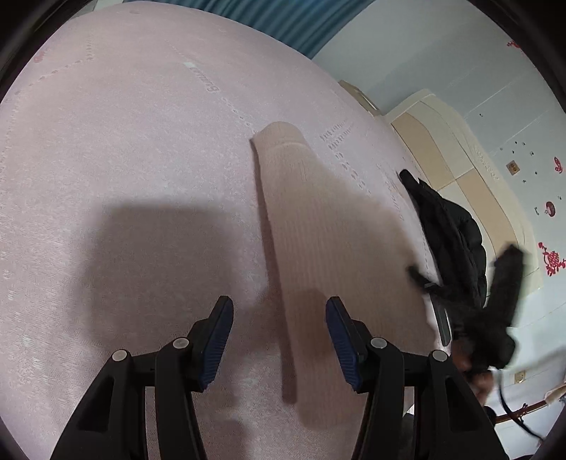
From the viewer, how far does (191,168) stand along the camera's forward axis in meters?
0.184

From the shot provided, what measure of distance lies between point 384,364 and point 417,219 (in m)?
0.717

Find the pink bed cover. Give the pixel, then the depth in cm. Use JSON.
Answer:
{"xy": [142, 142], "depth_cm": 16.0}

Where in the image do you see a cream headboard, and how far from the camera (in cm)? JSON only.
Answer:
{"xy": [460, 170], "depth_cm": 103.8}

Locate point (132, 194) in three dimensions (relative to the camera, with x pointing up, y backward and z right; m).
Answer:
(0.038, -0.140, -0.116)

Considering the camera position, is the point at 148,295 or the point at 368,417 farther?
the point at 148,295

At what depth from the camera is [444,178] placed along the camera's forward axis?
1.143m

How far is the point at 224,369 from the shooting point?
0.414 ft

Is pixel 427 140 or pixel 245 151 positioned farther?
pixel 427 140

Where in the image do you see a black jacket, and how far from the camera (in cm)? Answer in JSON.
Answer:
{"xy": [449, 226], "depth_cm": 52.2}

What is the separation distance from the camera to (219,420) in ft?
0.348

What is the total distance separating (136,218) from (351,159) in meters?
0.459

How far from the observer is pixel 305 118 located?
41.6 cm

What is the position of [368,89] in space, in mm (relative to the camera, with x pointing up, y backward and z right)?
(1649, -1772, 940)

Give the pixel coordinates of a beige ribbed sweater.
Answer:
(318, 219)

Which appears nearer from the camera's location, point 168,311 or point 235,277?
point 168,311

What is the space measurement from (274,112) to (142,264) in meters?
0.345

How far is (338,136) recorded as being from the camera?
0.487 meters

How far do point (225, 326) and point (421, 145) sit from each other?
5.908 feet

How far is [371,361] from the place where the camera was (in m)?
0.069

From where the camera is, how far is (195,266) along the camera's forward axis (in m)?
0.149
